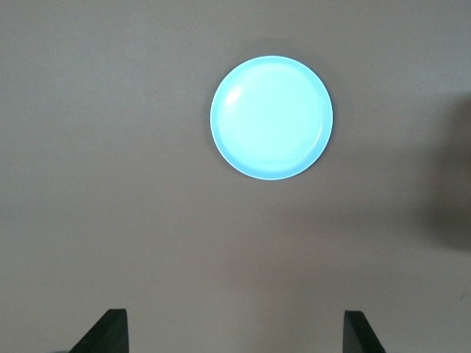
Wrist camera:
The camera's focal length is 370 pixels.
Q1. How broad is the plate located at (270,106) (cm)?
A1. 18.3 centimeters

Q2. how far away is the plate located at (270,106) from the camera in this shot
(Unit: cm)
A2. 55.9 centimeters

